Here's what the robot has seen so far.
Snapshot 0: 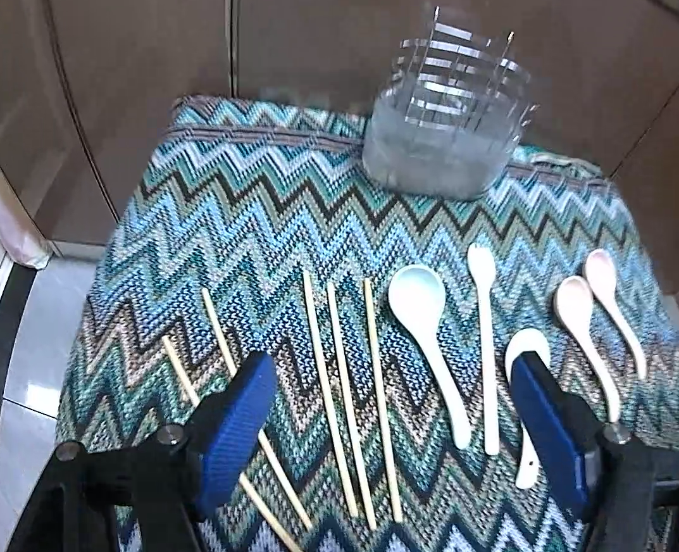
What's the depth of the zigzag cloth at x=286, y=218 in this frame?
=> 34.5 cm
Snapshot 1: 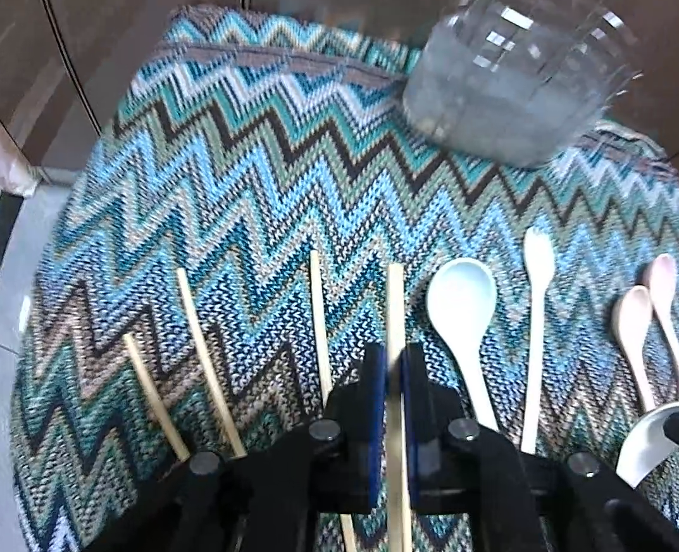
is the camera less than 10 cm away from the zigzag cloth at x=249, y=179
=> no
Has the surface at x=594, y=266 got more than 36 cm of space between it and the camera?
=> no
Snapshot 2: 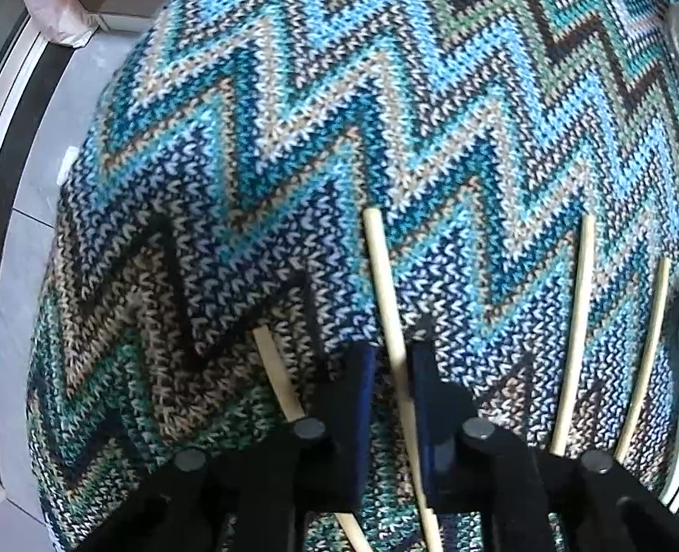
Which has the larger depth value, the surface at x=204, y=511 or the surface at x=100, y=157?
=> the surface at x=100, y=157
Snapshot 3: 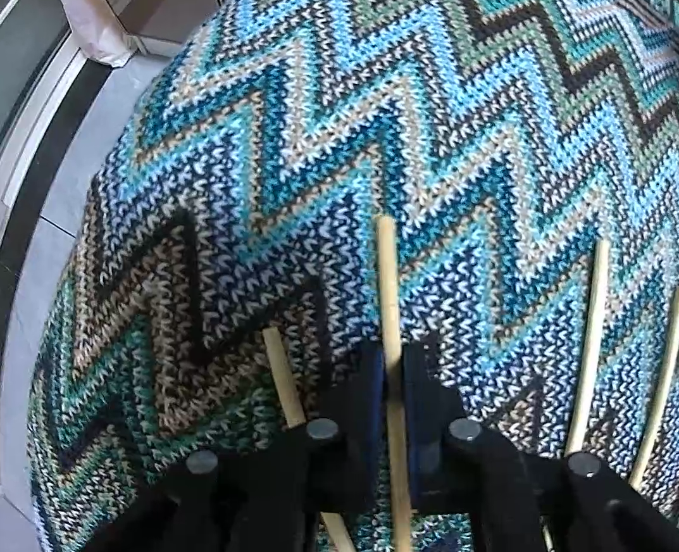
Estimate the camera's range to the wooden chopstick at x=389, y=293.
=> 11.9 cm
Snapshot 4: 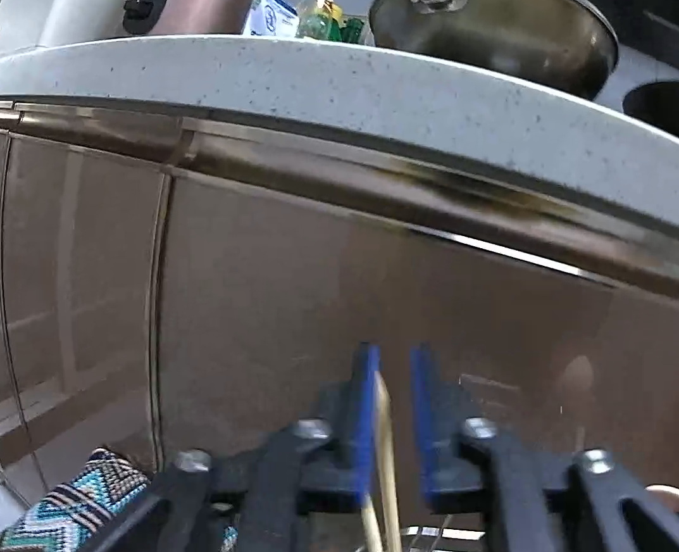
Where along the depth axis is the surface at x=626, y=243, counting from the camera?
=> 14.9 cm
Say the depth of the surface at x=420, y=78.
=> 15.8 cm
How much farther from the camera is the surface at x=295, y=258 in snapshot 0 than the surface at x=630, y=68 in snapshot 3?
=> 19.5 cm
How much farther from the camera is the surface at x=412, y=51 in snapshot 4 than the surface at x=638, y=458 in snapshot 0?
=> 32.1 cm
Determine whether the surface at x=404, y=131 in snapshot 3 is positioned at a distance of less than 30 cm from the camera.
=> yes
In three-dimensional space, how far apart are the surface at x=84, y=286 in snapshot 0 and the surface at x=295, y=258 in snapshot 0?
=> 72.7 cm
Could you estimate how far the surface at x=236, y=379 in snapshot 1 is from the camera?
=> 20.9 cm
